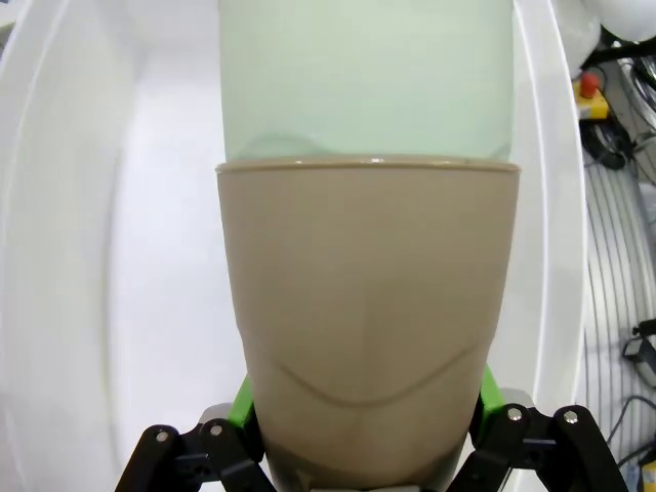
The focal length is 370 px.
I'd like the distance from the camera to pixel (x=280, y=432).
3.5 in
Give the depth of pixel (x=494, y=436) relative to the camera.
3.3 in
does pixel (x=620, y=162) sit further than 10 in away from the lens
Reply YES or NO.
YES
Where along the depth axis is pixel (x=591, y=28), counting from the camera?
13.7 in
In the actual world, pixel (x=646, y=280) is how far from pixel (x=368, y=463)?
29.2 in
